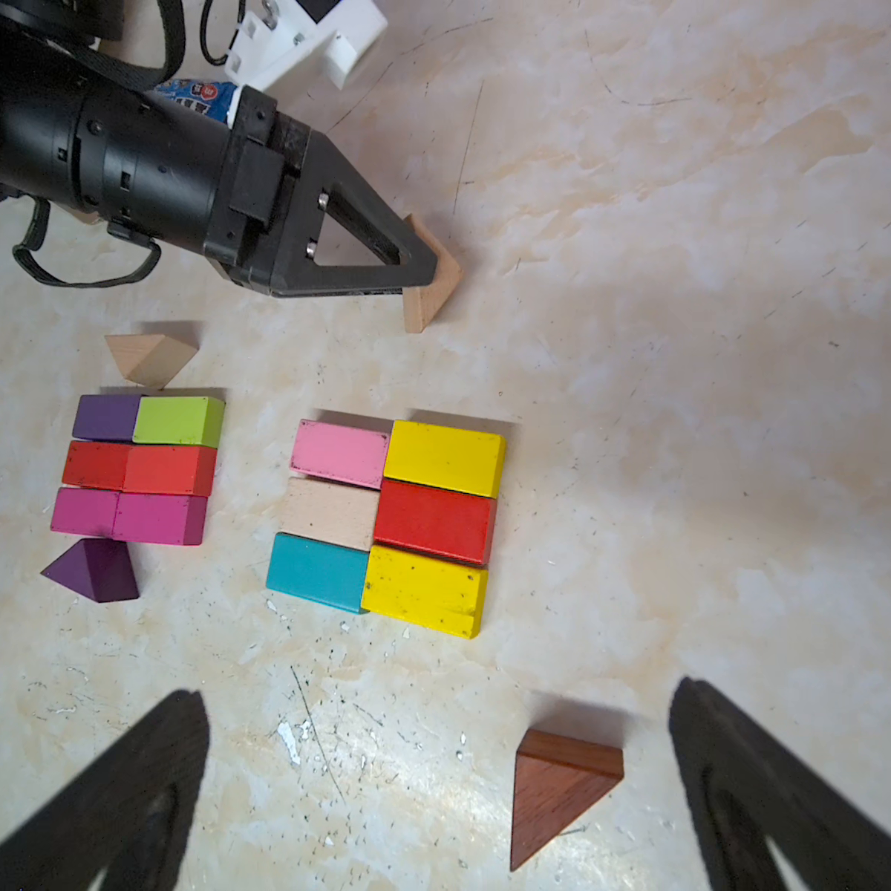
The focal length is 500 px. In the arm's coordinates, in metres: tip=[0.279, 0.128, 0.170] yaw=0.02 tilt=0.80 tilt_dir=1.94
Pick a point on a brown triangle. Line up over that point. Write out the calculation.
Brown triangle: at (558, 786)
Where the gripper would land: (550, 634)
Error right in the image ≈ 0.004 m
Error up in the image ≈ -0.051 m
Image right, in the arm's axes = (cos(yaw), sin(yaw)) = (cos(0.02), sin(0.02)) = (1.000, 0.020)
Image up, in the arm's axes = (-sin(yaw), cos(yaw)) = (-0.020, 1.000)
Move = error right · image right + error up · image up = 0.004 · (1.000, 0.020) + (-0.051) · (-0.020, 1.000) = (0.005, -0.051) m
Goal = tip + move = (0.279, 0.128) + (0.005, -0.051) = (0.284, 0.077) m
Distance to move = √(0.005² + (-0.051)²) = 0.051 m
Lined up already (within 0.02 m)? 0.051 ≥ 0.02, so no
